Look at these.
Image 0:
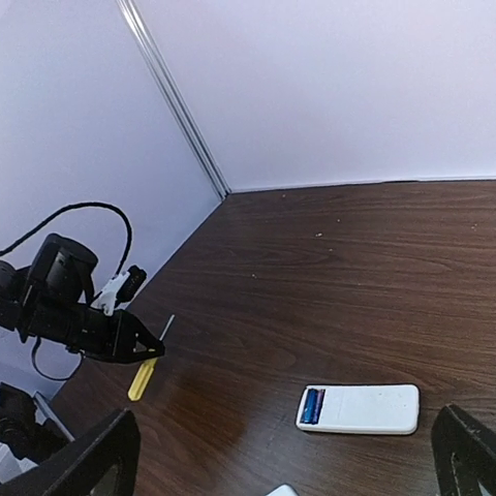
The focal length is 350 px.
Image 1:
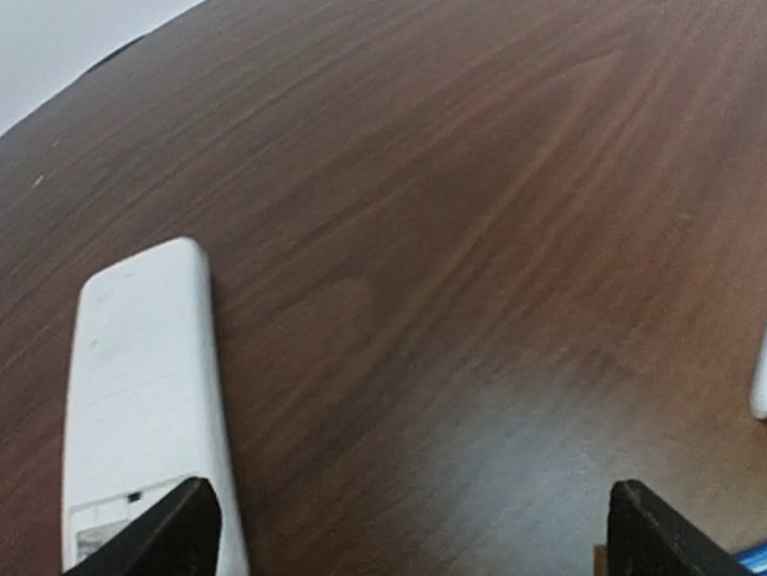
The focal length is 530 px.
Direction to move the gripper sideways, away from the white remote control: right.
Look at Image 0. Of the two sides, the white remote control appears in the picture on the right.
